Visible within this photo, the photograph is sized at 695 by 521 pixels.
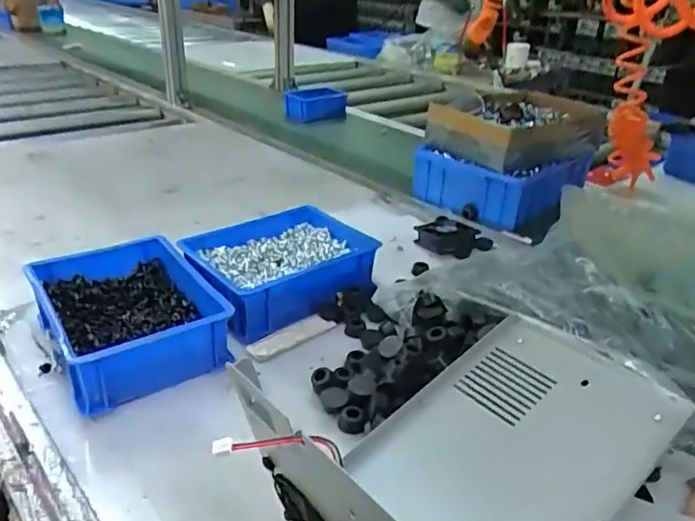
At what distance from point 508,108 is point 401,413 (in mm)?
667

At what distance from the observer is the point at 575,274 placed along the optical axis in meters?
0.57

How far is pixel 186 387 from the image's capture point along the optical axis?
0.53 m

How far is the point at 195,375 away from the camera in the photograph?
1.754 feet

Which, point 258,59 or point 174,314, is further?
point 258,59

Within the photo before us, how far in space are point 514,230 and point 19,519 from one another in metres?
0.72

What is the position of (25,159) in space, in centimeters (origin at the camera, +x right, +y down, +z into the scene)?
(-62.9, -19.6, 110.2)

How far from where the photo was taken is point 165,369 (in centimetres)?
51.3

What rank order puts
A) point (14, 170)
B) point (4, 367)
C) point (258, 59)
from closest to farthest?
point (4, 367) < point (14, 170) < point (258, 59)

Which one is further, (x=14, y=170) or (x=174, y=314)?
(x=14, y=170)

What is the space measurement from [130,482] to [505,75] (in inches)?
89.93

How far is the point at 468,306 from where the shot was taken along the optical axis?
0.55m

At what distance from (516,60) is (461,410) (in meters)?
2.25

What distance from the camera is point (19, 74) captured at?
5.950 ft

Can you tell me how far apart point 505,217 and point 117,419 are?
608mm

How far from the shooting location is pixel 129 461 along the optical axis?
0.45 m

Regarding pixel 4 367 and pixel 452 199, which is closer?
pixel 4 367

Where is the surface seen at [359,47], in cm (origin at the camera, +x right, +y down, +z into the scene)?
(5.8, -105.3, 279.1)

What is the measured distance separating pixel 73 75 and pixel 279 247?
1467mm

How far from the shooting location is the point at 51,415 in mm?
482

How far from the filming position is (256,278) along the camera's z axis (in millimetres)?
643

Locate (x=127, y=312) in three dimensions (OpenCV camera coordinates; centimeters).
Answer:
(-23.1, 5.5, 59.3)

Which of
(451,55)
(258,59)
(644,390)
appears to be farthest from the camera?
(258,59)
